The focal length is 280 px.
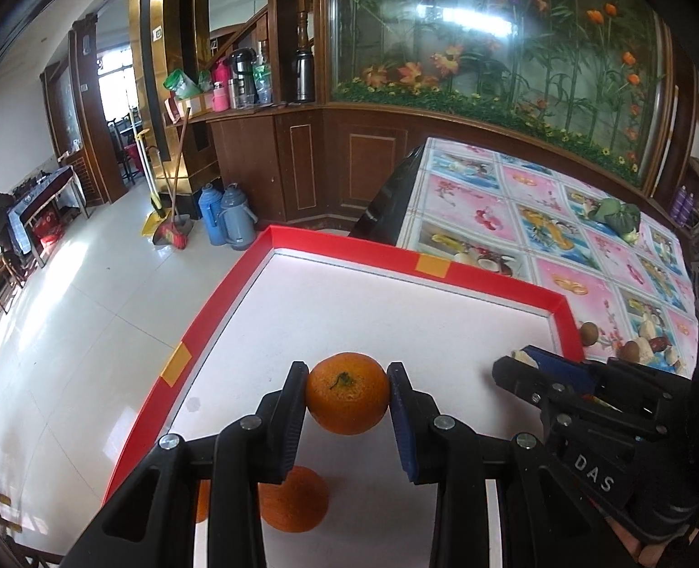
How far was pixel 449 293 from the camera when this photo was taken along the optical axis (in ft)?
0.702

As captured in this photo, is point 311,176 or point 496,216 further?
point 311,176

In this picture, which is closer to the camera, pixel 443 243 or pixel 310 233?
pixel 310 233

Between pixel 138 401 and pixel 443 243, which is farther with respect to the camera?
pixel 138 401

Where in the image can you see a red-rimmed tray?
[332, 243]

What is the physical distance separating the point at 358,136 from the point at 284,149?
36.5 cm

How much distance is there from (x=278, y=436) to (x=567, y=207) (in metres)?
0.579

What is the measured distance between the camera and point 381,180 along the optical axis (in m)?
1.340

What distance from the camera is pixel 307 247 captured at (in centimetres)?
22.7

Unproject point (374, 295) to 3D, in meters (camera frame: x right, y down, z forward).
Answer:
(0.018, 0.008, 0.208)

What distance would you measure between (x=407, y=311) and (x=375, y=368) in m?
0.099

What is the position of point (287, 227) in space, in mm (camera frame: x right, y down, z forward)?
(-50, -45, 220)

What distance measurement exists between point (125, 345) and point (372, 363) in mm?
1454

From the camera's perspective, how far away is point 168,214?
169.9 cm

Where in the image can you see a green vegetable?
(616,213)

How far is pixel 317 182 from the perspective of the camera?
144.4 cm

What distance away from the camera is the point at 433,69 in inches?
36.55

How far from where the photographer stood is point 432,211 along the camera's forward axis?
12.44 inches

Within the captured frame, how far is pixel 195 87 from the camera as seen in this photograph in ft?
3.865
